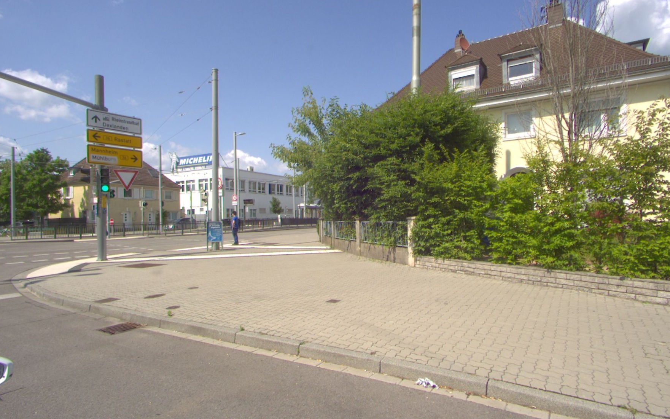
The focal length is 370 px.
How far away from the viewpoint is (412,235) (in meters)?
9.44

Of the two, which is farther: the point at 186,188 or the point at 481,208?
the point at 186,188

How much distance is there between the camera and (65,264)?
12.4m

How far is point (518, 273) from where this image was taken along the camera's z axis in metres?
6.93

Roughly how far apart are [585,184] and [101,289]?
9.57 metres

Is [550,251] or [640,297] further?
[550,251]

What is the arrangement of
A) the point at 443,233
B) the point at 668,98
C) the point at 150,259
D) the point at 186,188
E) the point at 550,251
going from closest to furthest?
the point at 668,98, the point at 550,251, the point at 443,233, the point at 150,259, the point at 186,188

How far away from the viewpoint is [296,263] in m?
11.3

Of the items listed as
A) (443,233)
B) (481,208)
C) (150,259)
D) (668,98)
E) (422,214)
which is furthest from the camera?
(150,259)

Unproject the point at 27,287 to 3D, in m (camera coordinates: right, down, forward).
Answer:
(-7.01, 1.72, 8.70)

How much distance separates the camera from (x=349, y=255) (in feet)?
42.1

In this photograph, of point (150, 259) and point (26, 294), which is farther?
point (150, 259)

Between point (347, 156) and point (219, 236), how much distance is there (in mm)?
8180

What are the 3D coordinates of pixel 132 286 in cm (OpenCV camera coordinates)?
(-432, 158, 808)

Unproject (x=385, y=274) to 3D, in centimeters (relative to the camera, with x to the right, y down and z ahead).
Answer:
(119, 144, 864)

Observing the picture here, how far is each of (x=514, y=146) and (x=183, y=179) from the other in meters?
64.8

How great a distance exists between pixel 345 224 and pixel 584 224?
9.10m

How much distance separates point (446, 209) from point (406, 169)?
1494 millimetres

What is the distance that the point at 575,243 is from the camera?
6305 millimetres

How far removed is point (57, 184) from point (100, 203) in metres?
5.83

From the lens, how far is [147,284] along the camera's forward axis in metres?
8.28

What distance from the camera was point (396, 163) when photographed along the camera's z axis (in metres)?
9.75

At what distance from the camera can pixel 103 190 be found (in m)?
47.3
